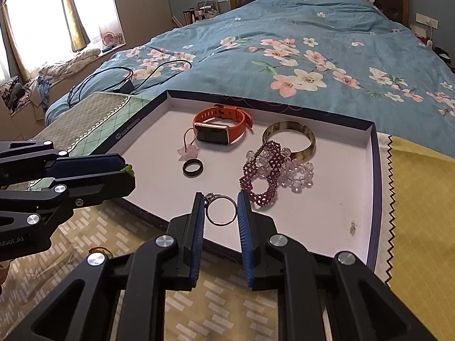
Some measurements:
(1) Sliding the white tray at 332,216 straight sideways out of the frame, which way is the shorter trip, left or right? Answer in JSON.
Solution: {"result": "right"}
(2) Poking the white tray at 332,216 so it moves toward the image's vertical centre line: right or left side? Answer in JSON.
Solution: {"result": "right"}
